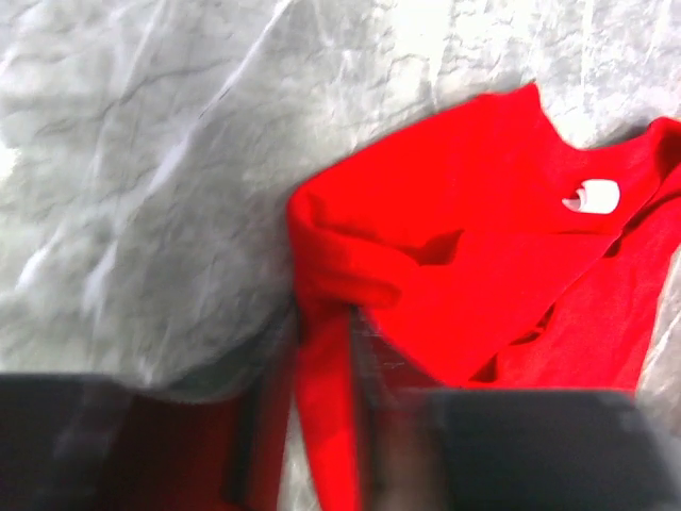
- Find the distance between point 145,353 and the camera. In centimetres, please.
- about 13 centimetres
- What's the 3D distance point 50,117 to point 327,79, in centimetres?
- about 8 centimetres
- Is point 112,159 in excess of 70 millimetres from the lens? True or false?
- true
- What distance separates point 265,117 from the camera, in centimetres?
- about 13 centimetres
